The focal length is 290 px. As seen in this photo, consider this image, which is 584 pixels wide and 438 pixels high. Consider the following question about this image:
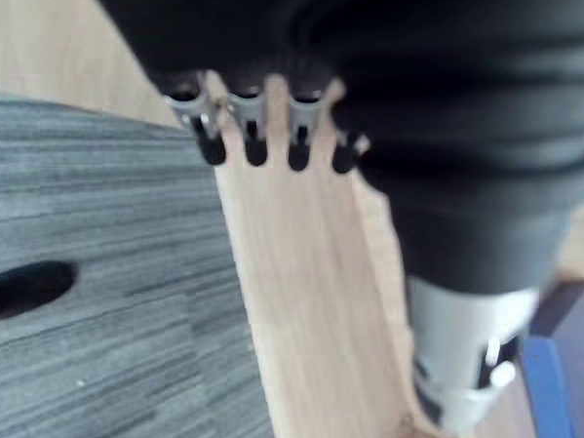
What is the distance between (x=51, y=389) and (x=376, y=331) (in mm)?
671

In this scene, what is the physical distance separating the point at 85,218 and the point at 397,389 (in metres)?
0.823

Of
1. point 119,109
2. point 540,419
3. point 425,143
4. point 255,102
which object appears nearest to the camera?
point 425,143

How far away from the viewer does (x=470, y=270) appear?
39mm

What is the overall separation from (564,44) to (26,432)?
26.60 inches

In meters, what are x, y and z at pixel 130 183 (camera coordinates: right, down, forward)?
(-0.305, -0.068, 0.569)

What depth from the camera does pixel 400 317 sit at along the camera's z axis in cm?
74.5

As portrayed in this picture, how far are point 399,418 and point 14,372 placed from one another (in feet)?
2.693

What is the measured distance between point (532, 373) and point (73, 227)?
0.698 metres

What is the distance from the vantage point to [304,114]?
4.91 inches

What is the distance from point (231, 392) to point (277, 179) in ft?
1.518

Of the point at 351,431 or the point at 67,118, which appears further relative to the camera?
the point at 351,431

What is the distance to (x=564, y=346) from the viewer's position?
1.121 ft

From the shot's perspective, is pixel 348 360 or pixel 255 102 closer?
pixel 255 102

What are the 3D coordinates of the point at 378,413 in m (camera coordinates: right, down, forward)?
(0.218, 0.483, 0.729)

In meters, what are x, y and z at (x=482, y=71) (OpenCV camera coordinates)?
(0.025, -0.019, 0.038)

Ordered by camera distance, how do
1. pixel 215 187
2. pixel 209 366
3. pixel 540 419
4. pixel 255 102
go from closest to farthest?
pixel 255 102 → pixel 540 419 → pixel 209 366 → pixel 215 187

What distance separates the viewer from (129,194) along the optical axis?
0.565m

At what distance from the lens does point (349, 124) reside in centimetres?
6.0

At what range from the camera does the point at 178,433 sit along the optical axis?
546 millimetres

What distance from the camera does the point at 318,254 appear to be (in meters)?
0.702

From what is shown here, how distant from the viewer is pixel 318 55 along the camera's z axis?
0.055 m

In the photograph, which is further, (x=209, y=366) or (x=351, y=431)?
(x=351, y=431)
